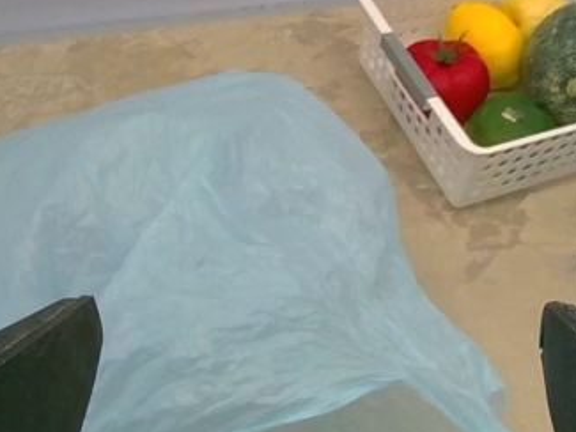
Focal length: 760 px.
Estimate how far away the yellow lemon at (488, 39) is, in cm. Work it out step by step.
True size ~ 8.3 cm
Endpoints: (455, 7), (518, 69)
Apparent size = sqrt((518 - 455)**2 + (69 - 7)**2) = 88 px
Depth = focal length * true size / apparent size = 760 * 8.3 / 88 = 71.7 cm
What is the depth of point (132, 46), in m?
0.704
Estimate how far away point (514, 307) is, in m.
0.582
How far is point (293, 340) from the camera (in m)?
0.349
